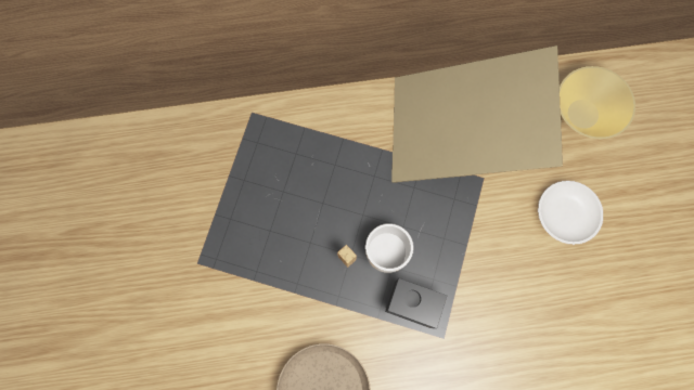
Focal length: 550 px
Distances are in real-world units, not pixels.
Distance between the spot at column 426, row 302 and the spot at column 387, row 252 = 9.7 centimeters
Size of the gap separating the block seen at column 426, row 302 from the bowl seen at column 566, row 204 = 17.0 centimeters
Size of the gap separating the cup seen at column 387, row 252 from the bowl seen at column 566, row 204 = 18.4 centimeters
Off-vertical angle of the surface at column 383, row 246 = 90 degrees
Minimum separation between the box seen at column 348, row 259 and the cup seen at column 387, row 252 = 1.4 centimeters
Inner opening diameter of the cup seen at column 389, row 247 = 5.6 centimeters
